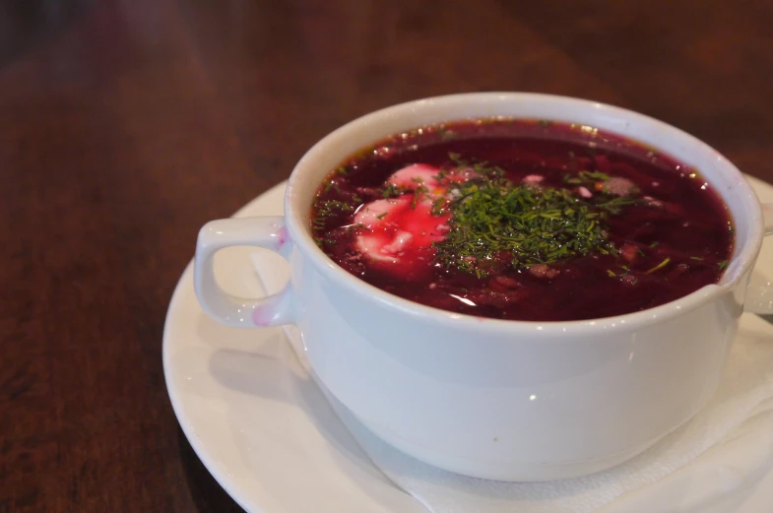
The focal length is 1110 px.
Edge to edge, the white ceramic handle loop at (233, 303) spans 2.4 cm.
The estimated distance from the bowl rim at (501, 324) to the chopped dill garnish at (521, 223) is 6.6 cm.
The estimate for the length of the chopped dill garnish at (521, 223) is 4.9 cm.
Looking at the bowl rim and the white ceramic handle loop at (233, 303), the camera sits closer to the bowl rim.
